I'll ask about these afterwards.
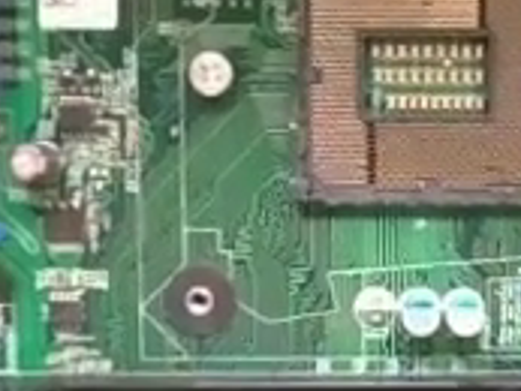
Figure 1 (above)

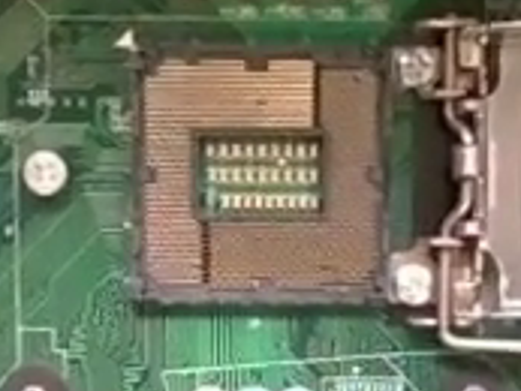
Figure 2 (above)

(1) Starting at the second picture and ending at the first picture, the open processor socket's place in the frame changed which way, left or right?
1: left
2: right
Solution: 2
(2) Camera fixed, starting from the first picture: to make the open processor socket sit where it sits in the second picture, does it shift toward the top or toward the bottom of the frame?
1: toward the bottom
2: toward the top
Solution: 1
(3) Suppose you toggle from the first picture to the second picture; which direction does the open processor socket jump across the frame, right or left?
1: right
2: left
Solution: 2
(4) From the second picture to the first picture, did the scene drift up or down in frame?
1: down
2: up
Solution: 2
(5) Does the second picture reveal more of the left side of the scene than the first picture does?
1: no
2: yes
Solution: 1
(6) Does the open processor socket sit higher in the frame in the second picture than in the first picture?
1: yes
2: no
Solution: 2
